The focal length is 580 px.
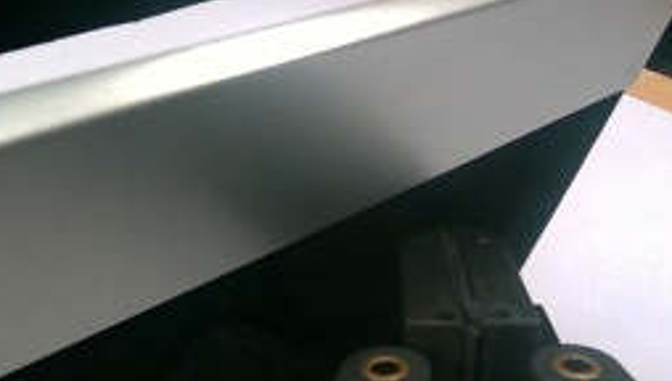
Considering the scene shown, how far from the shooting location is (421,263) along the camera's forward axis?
0.290 feet

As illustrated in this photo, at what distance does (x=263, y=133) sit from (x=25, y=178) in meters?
0.030

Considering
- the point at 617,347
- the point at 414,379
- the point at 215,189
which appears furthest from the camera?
the point at 617,347

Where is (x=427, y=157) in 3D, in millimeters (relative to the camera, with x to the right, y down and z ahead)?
(18, -6, 111)

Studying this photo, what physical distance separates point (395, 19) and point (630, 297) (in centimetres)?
19.4

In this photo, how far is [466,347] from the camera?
0.075 metres

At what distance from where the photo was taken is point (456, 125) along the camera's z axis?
0.359ft

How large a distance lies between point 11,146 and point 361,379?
0.152 ft

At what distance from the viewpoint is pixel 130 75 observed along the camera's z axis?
0.074 metres

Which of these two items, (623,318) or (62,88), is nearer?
(62,88)

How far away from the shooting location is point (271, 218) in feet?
0.323

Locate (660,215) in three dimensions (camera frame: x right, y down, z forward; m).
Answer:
(0.160, 0.012, 0.268)

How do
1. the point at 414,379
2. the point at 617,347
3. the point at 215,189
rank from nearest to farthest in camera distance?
the point at 414,379 → the point at 215,189 → the point at 617,347

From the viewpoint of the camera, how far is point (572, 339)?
210mm

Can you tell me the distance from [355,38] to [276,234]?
0.037 metres

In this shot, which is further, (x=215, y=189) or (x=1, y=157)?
(x=215, y=189)

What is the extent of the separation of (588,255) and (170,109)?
222 mm

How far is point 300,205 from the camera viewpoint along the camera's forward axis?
0.101 meters

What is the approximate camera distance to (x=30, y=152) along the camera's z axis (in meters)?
0.069

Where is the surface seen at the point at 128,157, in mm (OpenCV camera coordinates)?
(-26, -4, 76)

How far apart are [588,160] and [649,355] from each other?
134 millimetres

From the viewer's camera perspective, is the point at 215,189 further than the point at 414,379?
Yes

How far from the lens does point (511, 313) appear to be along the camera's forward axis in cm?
7.5
